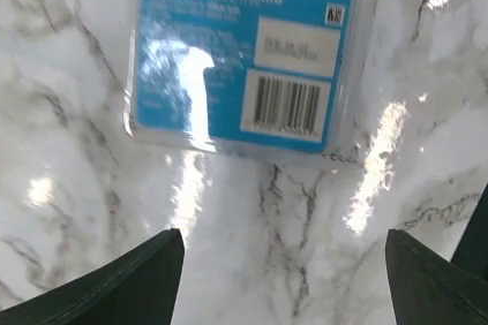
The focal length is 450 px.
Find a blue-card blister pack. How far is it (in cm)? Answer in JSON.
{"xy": [253, 2], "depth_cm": 17.1}
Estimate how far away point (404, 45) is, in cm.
19.9
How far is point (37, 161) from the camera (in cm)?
21.2
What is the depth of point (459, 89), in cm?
20.6
